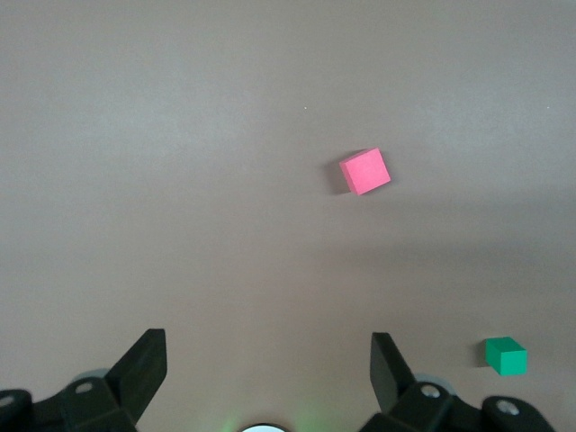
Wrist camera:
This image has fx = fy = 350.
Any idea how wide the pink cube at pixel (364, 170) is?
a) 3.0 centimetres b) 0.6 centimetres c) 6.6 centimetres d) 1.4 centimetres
c
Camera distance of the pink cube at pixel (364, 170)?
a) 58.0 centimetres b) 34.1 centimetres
a
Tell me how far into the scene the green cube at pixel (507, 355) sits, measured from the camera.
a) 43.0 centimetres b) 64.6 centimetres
b
